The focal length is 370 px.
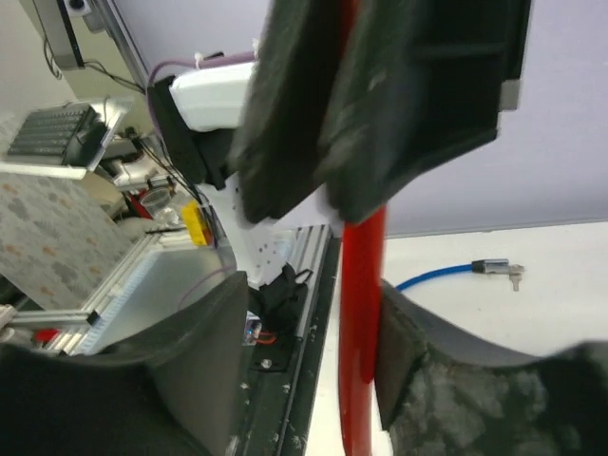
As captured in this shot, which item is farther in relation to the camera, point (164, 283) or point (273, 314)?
point (164, 283)

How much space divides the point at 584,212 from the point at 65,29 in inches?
40.36

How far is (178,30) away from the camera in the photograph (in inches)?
27.39

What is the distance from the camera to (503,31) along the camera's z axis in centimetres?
9.7

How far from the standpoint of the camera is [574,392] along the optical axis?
0.035 meters

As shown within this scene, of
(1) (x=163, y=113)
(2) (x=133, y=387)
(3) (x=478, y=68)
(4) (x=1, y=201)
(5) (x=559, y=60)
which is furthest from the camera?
(4) (x=1, y=201)

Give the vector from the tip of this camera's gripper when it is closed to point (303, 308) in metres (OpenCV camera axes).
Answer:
(-0.007, 0.126, 0.562)

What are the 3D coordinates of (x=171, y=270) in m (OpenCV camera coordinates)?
(-0.341, 0.095, 0.931)

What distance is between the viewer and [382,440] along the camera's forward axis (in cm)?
49.0

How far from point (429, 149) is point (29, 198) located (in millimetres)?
2461

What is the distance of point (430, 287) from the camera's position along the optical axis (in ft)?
2.223

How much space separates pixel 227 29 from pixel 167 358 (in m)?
0.741

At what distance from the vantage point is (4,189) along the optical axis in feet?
6.178

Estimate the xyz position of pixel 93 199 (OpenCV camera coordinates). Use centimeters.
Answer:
(-138.5, -21.0, 239.0)

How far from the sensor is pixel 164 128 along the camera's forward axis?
0.409m

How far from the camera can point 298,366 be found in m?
0.619

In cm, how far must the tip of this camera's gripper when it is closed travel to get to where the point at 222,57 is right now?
26.5

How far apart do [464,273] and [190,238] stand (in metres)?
0.709

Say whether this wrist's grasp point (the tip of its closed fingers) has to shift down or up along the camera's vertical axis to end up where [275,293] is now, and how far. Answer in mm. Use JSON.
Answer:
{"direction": "down", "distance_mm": 82}

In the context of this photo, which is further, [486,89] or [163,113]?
[163,113]

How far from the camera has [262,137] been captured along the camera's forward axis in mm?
67

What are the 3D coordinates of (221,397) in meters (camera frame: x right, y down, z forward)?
(-0.023, 0.045, 0.101)

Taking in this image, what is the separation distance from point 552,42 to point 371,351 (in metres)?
0.701

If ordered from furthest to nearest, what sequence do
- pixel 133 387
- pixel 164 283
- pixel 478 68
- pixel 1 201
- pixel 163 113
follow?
pixel 1 201 > pixel 164 283 > pixel 163 113 > pixel 478 68 > pixel 133 387

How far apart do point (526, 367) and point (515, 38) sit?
98 mm

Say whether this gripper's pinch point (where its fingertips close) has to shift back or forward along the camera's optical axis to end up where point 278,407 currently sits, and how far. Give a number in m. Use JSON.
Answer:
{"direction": "forward", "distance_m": 0.415}

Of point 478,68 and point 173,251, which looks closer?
point 478,68
